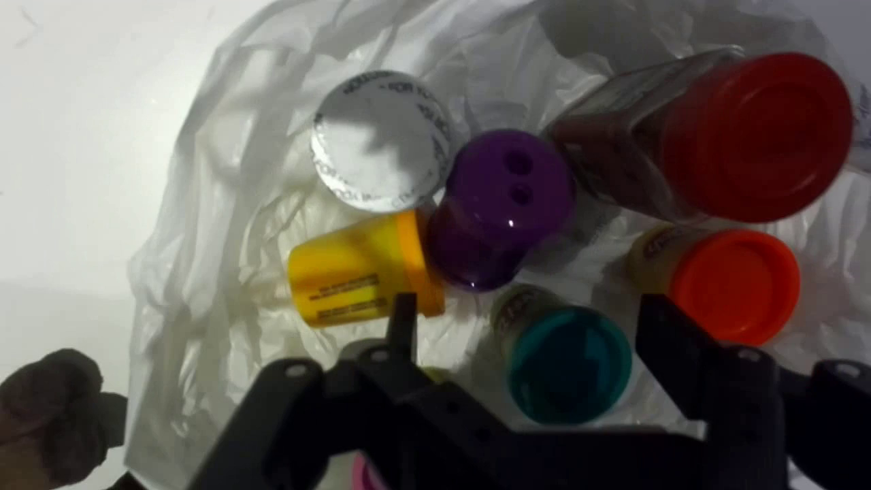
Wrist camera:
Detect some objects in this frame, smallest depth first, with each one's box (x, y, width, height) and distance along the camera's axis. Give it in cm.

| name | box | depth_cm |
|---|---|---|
| red lid plastic jar | [547, 49, 306, 174] | 12.6 |
| purple plastic shaker | [427, 130, 148, 161] | 13.4 |
| yellow plastic container | [288, 210, 156, 117] | 18.3 |
| white plastic bag | [127, 0, 744, 490] | 18.7 |
| teal lid container | [507, 306, 125, 118] | 19.6 |
| orange lid container | [668, 230, 132, 116] | 19.9 |

